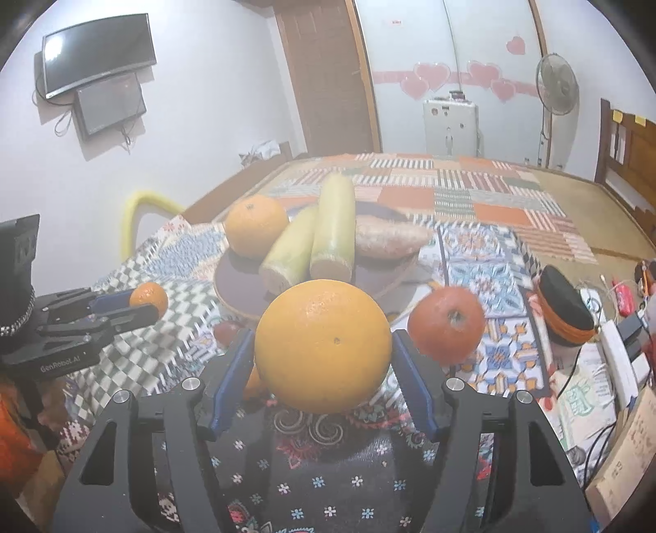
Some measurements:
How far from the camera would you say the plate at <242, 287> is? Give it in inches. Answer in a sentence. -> The distance between the lens and the plate at <242, 287> is 8.6 inches.
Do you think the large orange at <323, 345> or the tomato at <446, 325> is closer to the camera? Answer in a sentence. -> Between the large orange at <323, 345> and the tomato at <446, 325>, the one more in the foreground is the large orange.
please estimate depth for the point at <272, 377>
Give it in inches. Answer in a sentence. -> The estimated depth of the point at <272, 377> from the camera is 3.8 inches.
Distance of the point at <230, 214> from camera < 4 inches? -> no
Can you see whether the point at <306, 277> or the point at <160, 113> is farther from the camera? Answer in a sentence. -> When the point at <306, 277> and the point at <160, 113> are compared by camera distance, the farther is the point at <160, 113>.
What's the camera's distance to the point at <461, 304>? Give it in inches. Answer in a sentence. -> From the lens, the point at <461, 304> is about 4.8 inches away.
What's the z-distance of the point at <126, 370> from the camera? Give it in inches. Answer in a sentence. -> From where the picture was taken, the point at <126, 370> is about 6.9 inches away.
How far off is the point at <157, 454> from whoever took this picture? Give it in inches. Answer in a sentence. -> The picture puts the point at <157, 454> at a depth of 4.4 inches.
